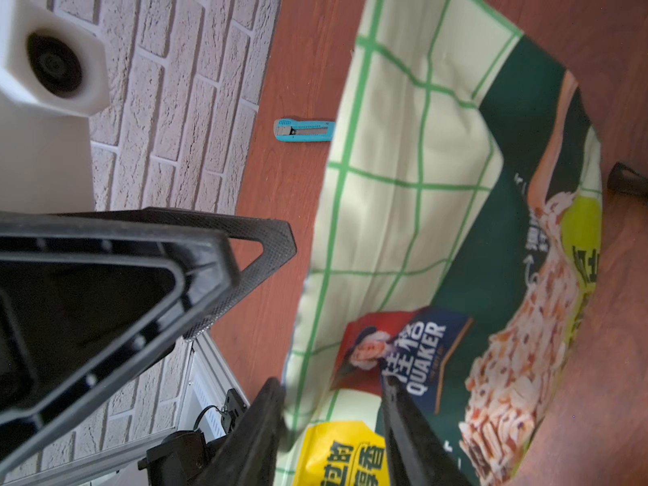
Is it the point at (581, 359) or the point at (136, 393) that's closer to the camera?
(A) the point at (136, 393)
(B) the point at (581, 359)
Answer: (B) the point at (581, 359)
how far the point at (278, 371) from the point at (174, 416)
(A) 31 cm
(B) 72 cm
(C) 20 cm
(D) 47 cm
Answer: (D) 47 cm
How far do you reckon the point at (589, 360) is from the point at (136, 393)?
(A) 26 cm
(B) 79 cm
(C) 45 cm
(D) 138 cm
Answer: (B) 79 cm
